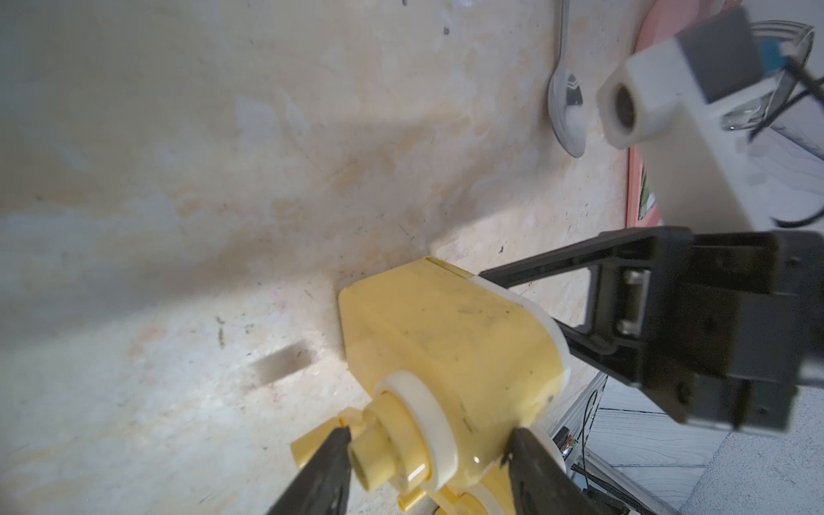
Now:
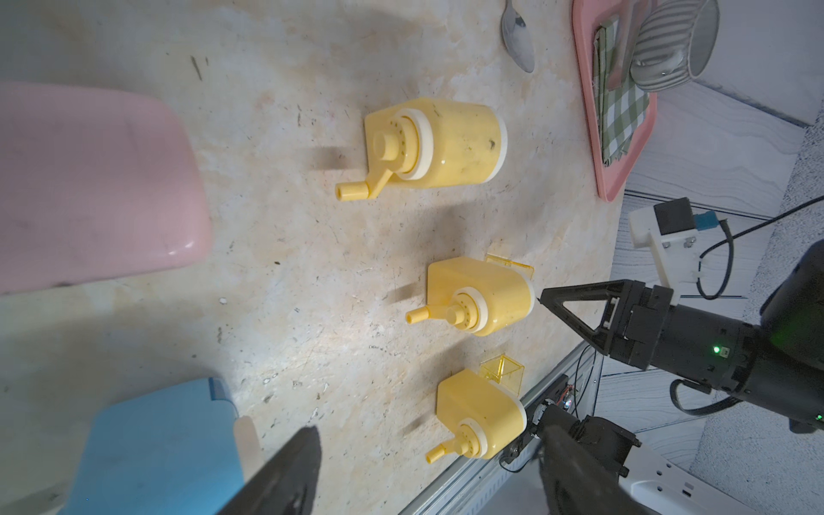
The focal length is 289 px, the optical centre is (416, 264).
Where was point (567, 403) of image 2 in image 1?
[565, 452]
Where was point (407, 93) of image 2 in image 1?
[406, 229]
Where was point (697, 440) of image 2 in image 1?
[691, 486]
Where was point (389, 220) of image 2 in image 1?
hidden
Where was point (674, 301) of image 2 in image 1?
moved
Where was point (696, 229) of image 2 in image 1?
moved
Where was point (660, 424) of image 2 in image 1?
[655, 463]
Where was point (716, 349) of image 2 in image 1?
moved
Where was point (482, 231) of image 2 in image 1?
hidden
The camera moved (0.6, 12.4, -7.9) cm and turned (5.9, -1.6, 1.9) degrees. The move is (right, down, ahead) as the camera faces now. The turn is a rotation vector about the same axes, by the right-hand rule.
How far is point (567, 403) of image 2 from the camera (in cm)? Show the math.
Match in image 1: (565, 452)
Lens distortion: small, but non-square pixels can throw off triangulation
Estimated depth ≈ 59.0 cm
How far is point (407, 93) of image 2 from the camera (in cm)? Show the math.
Match in image 1: (406, 229)
Lens distortion: small, but non-square pixels can throw off triangulation
Estimated depth ≈ 22.5 cm
